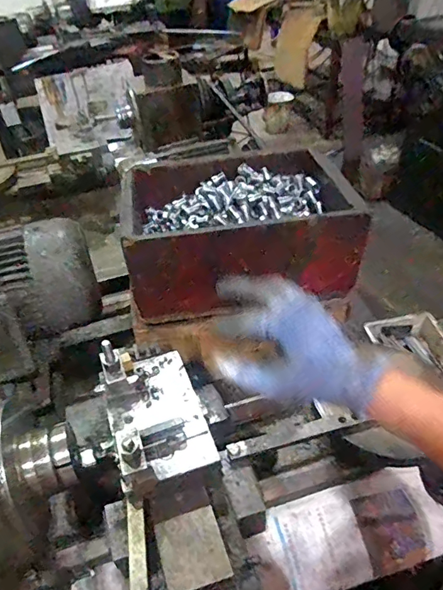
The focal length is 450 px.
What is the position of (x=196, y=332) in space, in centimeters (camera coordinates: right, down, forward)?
(-4.2, 6.1, 72.0)

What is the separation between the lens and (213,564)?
44.5 centimetres

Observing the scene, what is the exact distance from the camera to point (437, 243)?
2.420 m

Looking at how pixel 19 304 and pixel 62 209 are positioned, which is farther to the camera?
pixel 62 209

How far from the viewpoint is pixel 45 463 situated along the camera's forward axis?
444 millimetres

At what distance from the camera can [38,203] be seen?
1.382 m

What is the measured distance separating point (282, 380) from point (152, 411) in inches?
9.27

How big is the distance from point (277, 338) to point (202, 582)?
0.877 feet

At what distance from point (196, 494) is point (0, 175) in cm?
116.6

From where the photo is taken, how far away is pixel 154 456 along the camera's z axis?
19.56 inches

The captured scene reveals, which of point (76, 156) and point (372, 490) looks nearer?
point (372, 490)

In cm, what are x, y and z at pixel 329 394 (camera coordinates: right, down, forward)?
(8.6, 8.0, 36.3)

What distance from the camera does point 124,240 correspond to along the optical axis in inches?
23.97

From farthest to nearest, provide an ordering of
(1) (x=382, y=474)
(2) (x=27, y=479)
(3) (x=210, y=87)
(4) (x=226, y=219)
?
(3) (x=210, y=87) > (4) (x=226, y=219) > (1) (x=382, y=474) > (2) (x=27, y=479)

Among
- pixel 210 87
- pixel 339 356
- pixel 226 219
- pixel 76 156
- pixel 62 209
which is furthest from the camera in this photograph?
pixel 62 209

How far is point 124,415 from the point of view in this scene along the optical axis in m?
0.542

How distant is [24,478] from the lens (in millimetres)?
436

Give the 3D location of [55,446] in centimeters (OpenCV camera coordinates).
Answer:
(-17.6, 16.0, 45.3)

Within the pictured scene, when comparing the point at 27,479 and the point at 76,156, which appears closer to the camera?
the point at 27,479

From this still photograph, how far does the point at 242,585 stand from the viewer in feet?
1.456

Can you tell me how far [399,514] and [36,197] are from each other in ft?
4.176

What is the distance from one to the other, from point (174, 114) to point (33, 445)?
1081 mm

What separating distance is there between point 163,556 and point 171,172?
60.5 cm
